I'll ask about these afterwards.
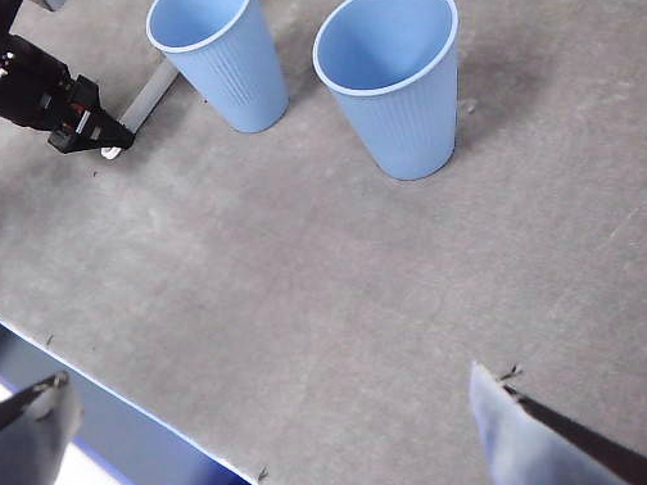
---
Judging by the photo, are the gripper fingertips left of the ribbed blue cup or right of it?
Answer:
right
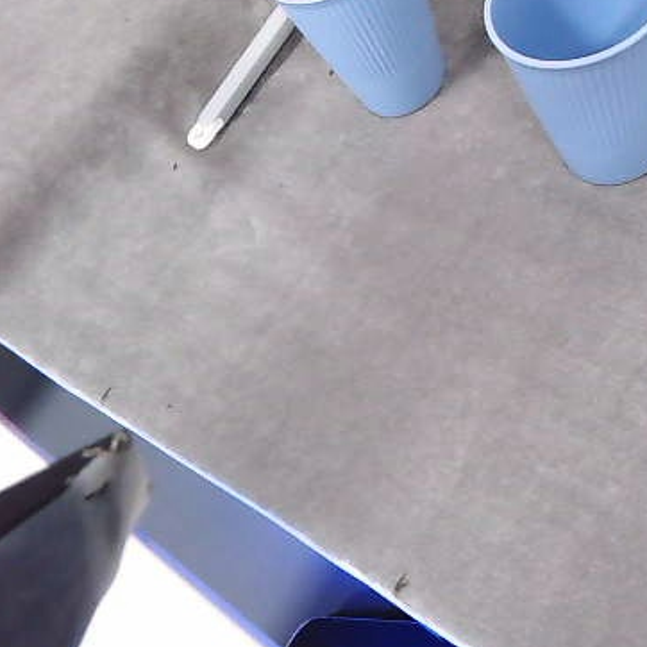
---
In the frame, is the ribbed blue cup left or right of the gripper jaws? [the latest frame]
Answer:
right
